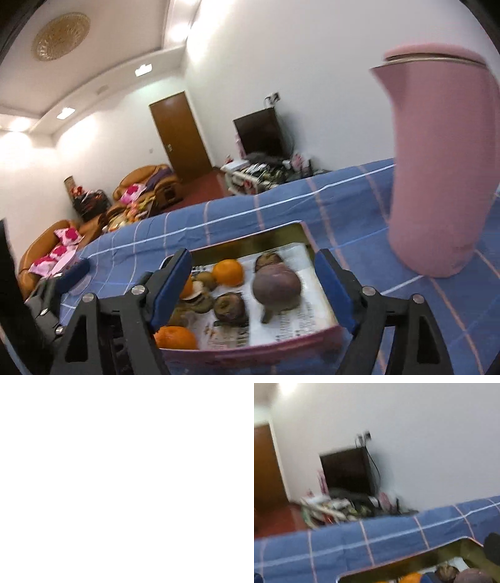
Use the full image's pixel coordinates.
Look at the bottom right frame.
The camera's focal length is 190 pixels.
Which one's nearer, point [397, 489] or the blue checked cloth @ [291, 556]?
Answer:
The nearer one is the blue checked cloth @ [291, 556].
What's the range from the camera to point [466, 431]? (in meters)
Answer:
1.002 meters from the camera.
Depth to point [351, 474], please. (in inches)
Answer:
Point [351, 474] sits about 65.0 inches away.
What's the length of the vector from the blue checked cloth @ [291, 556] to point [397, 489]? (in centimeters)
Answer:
roughly 128.2 centimeters
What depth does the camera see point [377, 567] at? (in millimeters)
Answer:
About 229 millimeters from the camera.
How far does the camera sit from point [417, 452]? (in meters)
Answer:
Around 1.304 meters.
